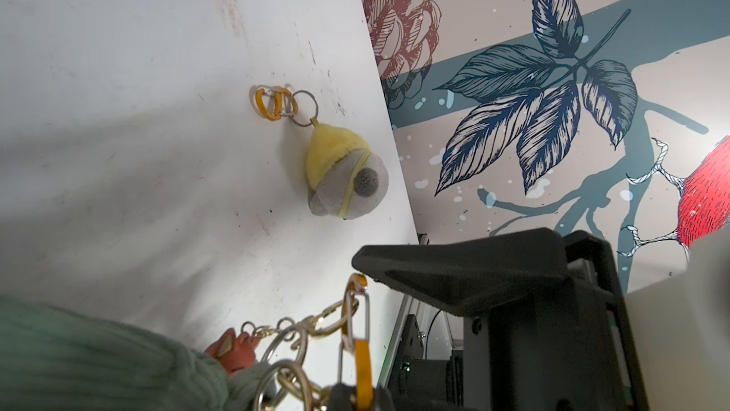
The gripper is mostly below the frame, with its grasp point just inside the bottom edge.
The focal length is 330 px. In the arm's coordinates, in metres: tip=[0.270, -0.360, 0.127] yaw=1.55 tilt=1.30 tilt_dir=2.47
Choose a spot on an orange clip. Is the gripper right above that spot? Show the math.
Orange clip: at (362, 365)
Going straight down, the gripper lands at: (115, 391)
Gap right in the image ≈ 0.005 m
Gap up in the image ≈ 0.009 m
Image right, in the arm's axes = (cos(yaw), sin(yaw)) = (cos(1.55), sin(1.55)) = (0.021, 1.000)
Image up, in the arm's axes = (-sin(yaw), cos(yaw)) = (-1.000, 0.021)
Move = gap right * image right + gap up * image up = 0.005 * (0.021, 1.000) + 0.009 * (-1.000, 0.021) = (-0.009, 0.005) m
Target = tip + move = (0.270, -0.360) + (-0.009, 0.005) = (0.261, -0.355) m
Length of the move = sqrt((-0.009)^2 + 0.005^2) = 0.010 m
Lined up (within 0.02 m)? 0.010 < 0.02, so yes
